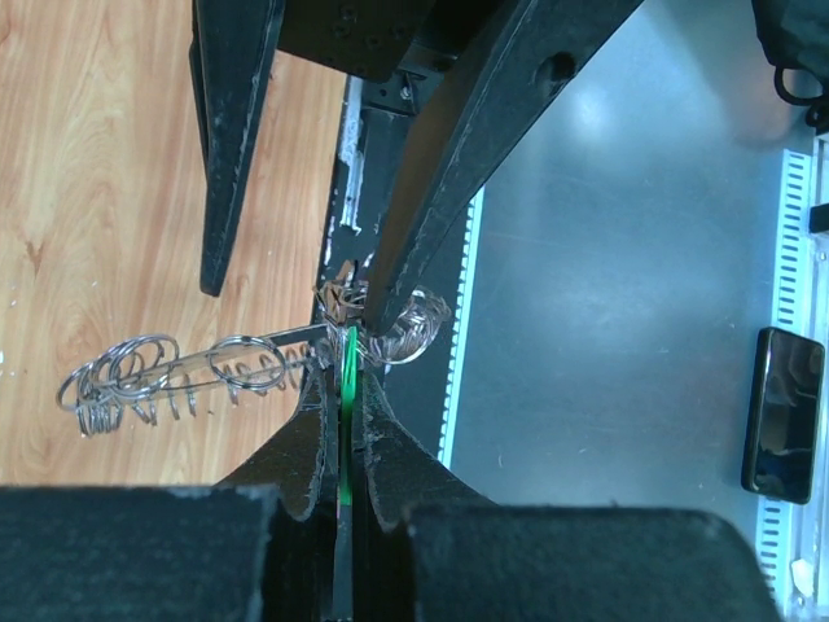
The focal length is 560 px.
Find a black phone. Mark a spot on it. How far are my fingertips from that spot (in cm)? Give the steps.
Where the fingertips would meet: at (345, 382), depth ≈ 14.9 cm
Black phone: at (777, 469), depth ≈ 54.2 cm
Ahead = object depth − fingertip depth = 54.2 − 14.9 = 39.3 cm
Right of the fingertips ≈ 41.9 cm
Down from the fingertips ≈ 13.3 cm
Total distance = √(ahead² + right² + down²) = √(39.3² + 41.9² + 13.3²) = 59.0 cm
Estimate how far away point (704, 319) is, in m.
0.540
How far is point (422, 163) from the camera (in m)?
0.144
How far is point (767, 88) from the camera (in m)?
0.580
